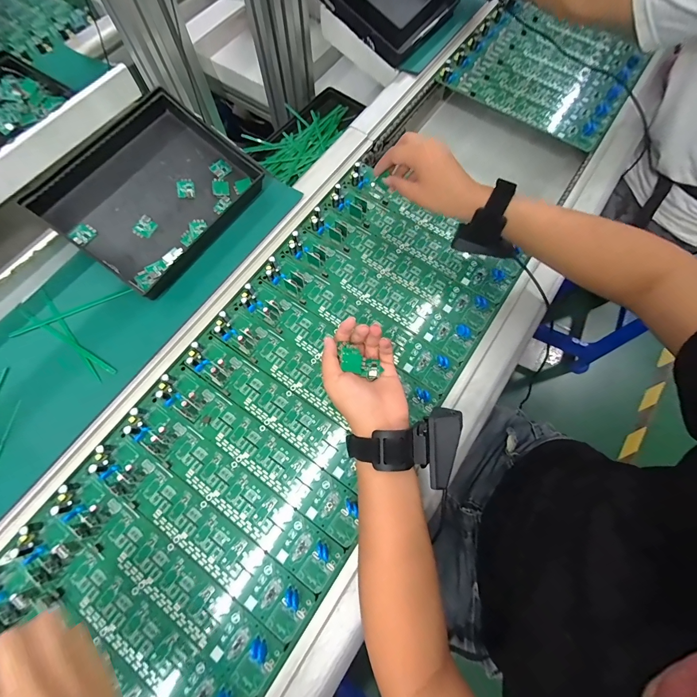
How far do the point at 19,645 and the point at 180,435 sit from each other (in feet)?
0.605

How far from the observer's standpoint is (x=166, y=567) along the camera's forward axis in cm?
32.8

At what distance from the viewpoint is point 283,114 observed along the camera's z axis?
740 millimetres

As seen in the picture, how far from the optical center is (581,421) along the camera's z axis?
3.773 ft

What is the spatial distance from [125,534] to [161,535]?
0.038 meters

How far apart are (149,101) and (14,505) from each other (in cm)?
49.8

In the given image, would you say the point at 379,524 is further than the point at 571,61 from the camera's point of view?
No

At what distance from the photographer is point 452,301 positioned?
0.420 metres

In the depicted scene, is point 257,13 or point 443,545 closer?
point 443,545

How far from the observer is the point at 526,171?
645mm

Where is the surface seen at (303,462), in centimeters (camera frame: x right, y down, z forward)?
(-5.0, 12.6, 35.8)

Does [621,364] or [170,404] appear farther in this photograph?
[621,364]

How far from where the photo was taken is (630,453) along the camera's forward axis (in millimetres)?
1055

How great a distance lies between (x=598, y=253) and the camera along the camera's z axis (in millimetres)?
297

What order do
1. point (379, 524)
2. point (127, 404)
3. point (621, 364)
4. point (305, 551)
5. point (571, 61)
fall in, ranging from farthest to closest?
1. point (621, 364)
2. point (571, 61)
3. point (127, 404)
4. point (305, 551)
5. point (379, 524)

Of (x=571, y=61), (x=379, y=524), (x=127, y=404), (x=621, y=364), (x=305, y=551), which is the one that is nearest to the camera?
(x=379, y=524)

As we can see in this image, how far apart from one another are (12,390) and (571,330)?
4.806ft

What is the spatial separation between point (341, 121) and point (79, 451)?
698 mm

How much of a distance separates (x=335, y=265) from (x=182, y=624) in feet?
1.391

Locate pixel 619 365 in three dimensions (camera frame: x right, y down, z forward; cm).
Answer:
(83.8, 5.4, 100.4)

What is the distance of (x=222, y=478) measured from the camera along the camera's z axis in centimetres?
35.4

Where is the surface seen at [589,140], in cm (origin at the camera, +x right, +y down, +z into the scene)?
(38.3, -33.1, 51.7)

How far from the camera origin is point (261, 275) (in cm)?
43.5
